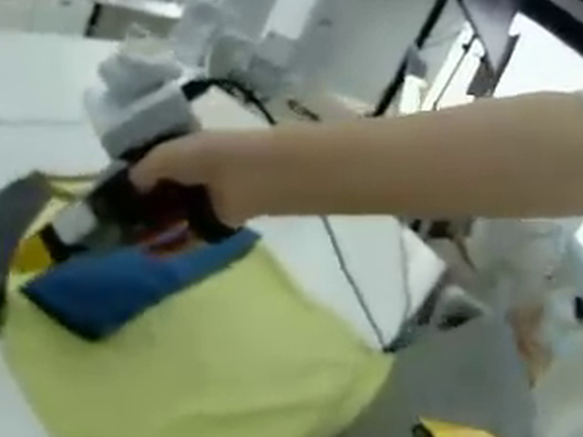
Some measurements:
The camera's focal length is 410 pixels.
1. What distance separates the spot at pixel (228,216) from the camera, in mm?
The spot at pixel (228,216) is at a depth of 270 mm.
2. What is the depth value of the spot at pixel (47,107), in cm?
The range from the camera to the spot at pixel (47,107) is 59.0 cm.
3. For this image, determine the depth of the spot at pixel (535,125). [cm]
From the lens, the spot at pixel (535,125) is about 22.0 cm away.
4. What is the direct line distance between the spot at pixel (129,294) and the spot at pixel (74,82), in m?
The distance of the spot at pixel (129,294) from the spot at pixel (74,82) is about 0.600 m.
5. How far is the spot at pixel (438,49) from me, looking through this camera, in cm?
The spot at pixel (438,49) lies at roughly 444.4 cm from the camera.
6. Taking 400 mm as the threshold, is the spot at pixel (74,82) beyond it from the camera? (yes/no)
Yes
